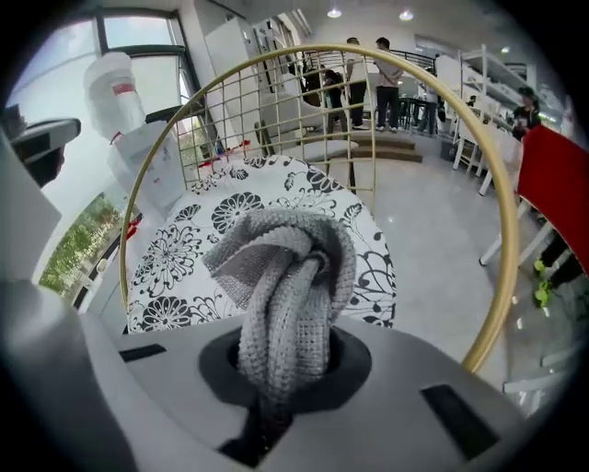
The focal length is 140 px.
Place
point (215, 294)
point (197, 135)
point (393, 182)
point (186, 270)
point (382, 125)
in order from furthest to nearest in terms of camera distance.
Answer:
point (382, 125)
point (197, 135)
point (393, 182)
point (186, 270)
point (215, 294)

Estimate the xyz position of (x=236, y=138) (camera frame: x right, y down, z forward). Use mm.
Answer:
(-635, -1151, 1338)

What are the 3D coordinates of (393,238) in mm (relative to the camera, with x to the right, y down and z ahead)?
(582, -5, 694)

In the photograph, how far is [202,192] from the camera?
0.259 metres

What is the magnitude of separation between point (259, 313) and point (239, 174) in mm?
244

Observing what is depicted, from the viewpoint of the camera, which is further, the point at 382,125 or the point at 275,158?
the point at 382,125

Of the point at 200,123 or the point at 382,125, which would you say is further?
the point at 382,125

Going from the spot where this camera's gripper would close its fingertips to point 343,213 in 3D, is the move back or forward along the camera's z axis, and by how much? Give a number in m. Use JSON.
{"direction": "forward", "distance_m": 0.055}

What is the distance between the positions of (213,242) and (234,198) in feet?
0.295

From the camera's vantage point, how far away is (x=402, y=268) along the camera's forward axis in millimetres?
561

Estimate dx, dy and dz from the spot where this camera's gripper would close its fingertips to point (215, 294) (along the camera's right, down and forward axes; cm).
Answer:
(-9.7, 2.3, 6.4)

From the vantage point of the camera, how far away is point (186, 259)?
0.688 ft

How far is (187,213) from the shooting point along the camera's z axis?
258mm

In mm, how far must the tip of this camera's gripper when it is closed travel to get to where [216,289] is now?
120

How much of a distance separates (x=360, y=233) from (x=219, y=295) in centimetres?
19.1

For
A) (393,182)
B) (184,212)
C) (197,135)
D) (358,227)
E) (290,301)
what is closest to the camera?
(290,301)

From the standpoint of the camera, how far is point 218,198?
254 millimetres

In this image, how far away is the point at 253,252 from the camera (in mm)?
72

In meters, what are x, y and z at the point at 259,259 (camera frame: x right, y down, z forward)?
(-0.018, 0.011, 0.074)

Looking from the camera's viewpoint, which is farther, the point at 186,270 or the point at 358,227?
the point at 186,270

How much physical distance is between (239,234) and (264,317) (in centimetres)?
4.5

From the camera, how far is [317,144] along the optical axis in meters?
0.743

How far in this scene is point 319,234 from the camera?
7.3 centimetres

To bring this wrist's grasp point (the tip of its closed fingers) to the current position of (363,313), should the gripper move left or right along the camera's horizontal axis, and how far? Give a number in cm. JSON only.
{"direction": "right", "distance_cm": 6.8}

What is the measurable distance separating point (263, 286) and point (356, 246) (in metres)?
0.108

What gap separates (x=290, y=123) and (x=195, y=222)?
91.2 centimetres

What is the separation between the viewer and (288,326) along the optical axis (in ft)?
0.193
